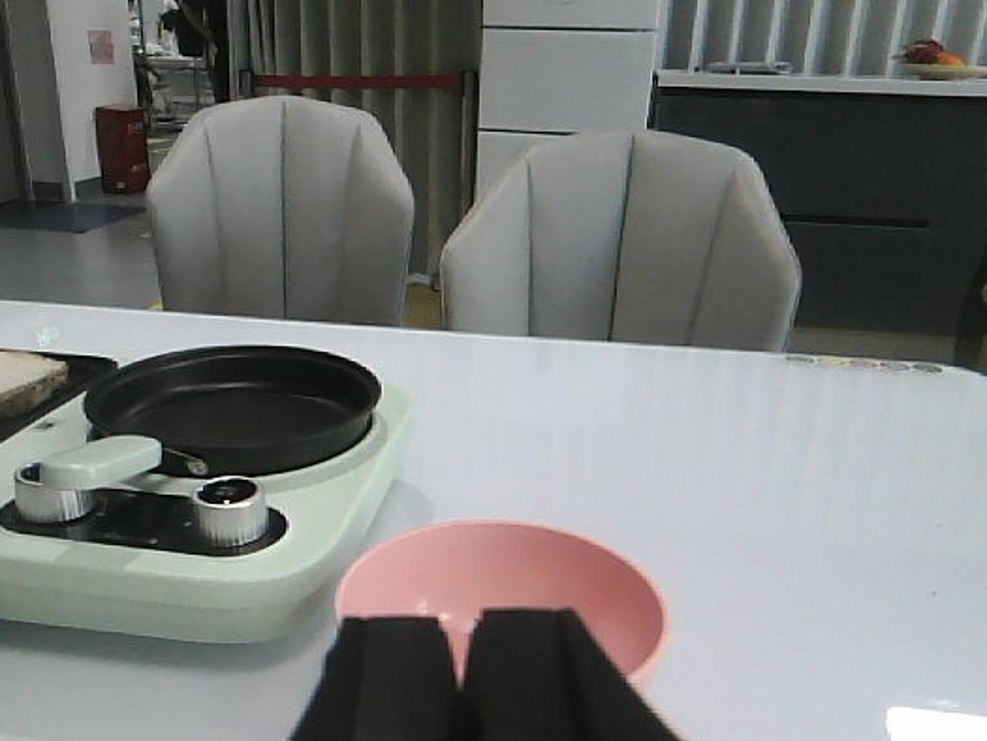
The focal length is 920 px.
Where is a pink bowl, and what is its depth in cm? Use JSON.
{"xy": [450, 572], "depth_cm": 42.3}
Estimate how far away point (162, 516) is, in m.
0.426
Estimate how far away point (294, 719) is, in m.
0.391
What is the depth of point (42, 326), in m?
0.908
